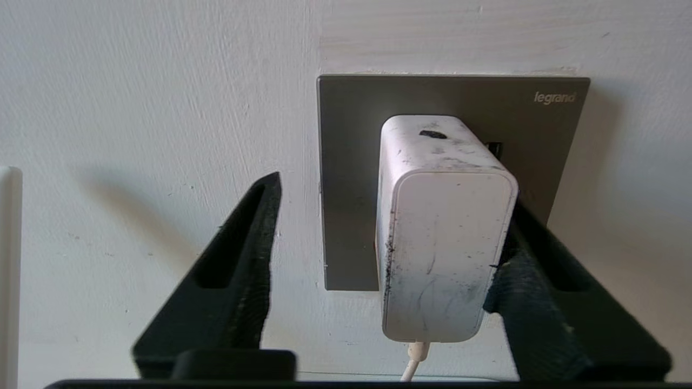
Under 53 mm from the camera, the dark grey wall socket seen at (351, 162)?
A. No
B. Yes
A
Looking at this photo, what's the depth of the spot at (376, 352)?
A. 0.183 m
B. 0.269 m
A
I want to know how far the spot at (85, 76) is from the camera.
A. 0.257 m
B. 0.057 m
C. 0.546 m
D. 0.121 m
D
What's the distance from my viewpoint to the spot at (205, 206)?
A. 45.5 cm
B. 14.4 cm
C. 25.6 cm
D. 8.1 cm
B
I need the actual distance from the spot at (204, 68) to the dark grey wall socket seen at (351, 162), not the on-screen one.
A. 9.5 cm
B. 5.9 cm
B
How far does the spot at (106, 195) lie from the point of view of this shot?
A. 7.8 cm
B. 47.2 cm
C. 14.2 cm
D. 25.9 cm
C
